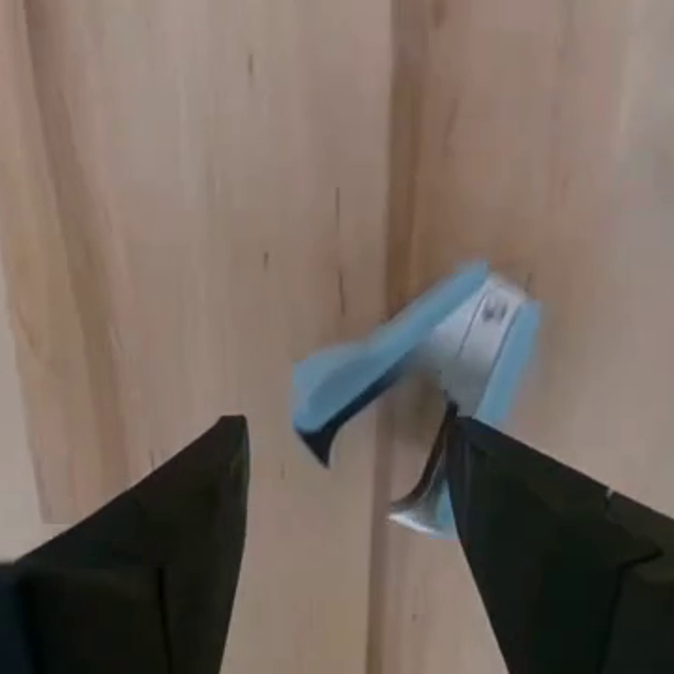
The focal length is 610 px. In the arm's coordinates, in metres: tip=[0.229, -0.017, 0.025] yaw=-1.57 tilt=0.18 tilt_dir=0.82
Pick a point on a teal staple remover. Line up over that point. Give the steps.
Teal staple remover: pixel (461, 334)
Going straight down, the gripper lands at: (358, 400)
Offset right in the picture ≈ 0.022 m
Offset up in the picture ≈ 0.015 m
Picture right, in the arm's axes = (cos(yaw), sin(yaw)) = (cos(-1.57), sin(-1.57)) = (0.001, -1.000)
Picture up, in the arm's axes = (-sin(yaw), cos(yaw)) = (1.000, 0.001)
Move = offset right × picture right + offset up × picture up = 0.022 × (0.001, -1.000) + 0.015 × (1.000, 0.001) = (0.015, -0.022) m
Goal = tip + move = (0.229, -0.017) + (0.015, -0.022) = (0.244, -0.039) m
Distance to move = √(0.015² + (-0.022)²) = 0.027 m
Lined up already (within 0.02 m)? 0.027 ≥ 0.02, so no
